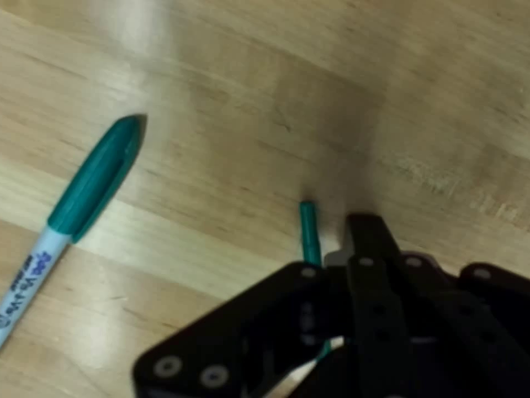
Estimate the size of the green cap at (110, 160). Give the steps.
Real size ≈ 5.4 cm
Edges: (61, 232), (140, 118)
Apparent size = √((140 − 61)² + (232 − 118)²) = 139 px
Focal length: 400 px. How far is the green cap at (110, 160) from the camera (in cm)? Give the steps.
Depth = focal length × real size / apparent size = 400 × 5.4 / 139 = 15.5 cm
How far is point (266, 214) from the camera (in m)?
0.166
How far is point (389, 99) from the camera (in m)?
0.154
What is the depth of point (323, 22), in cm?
14.6
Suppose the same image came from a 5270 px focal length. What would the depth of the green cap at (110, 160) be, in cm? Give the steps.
Depth = focal length × real size / apparent size = 5270 × 5.4 / 139 = 204.7 cm
